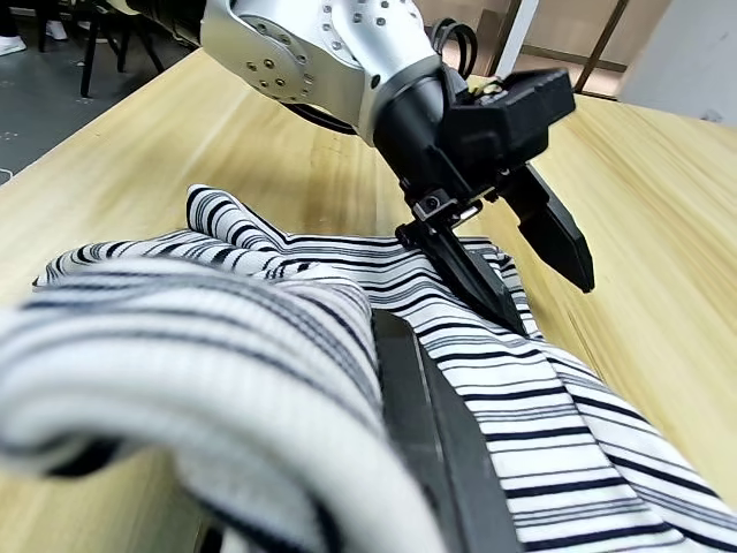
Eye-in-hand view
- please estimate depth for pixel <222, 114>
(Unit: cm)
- Approximately 35.7 cm.
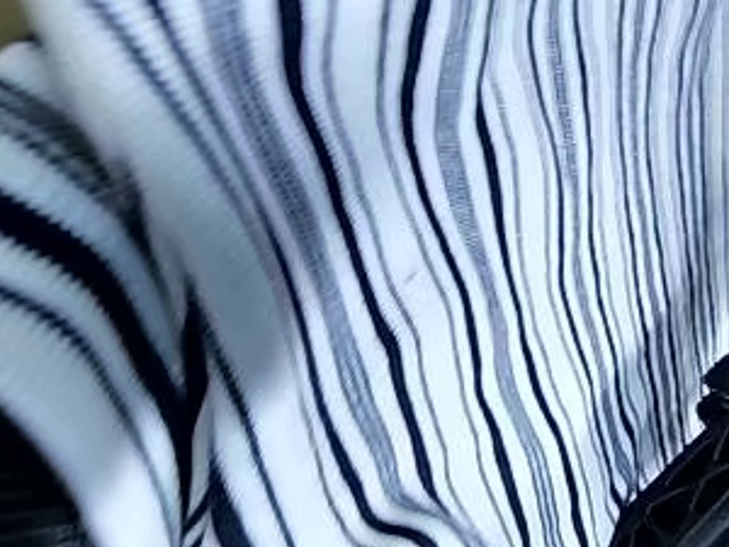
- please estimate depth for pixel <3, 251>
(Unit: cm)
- Approximately 8.6 cm.
